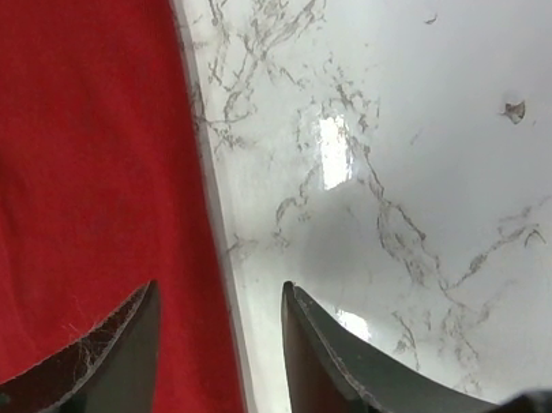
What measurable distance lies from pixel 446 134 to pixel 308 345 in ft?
0.204

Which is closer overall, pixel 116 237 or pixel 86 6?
pixel 86 6

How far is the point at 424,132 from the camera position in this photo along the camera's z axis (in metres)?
0.133

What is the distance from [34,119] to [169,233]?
6.7cm

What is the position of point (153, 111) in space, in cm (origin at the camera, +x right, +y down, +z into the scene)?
(-3.7, -2.8, 15.8)

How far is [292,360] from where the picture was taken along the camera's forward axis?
0.126m

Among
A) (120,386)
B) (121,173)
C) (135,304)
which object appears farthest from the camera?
(121,173)

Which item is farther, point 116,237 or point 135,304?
point 116,237

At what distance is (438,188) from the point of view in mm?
134

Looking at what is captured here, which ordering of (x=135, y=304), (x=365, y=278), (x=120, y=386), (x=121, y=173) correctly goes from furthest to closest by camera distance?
1. (x=121, y=173)
2. (x=365, y=278)
3. (x=135, y=304)
4. (x=120, y=386)

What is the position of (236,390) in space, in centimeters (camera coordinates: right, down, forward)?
(-1.3, 6.1, 17.5)

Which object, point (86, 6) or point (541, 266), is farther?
point (86, 6)

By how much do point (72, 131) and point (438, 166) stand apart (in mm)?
117

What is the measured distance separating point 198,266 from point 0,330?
4.93 inches

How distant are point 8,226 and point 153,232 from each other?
2.95 inches

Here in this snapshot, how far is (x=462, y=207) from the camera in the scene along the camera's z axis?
0.133 meters

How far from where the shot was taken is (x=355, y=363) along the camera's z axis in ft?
0.298

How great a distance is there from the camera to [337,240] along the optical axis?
14.9cm

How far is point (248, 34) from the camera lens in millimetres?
146

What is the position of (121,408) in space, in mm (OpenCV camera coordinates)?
(-27, 36, 91)

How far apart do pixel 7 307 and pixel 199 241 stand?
115 mm

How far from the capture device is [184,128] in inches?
6.18

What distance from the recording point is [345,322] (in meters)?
0.154
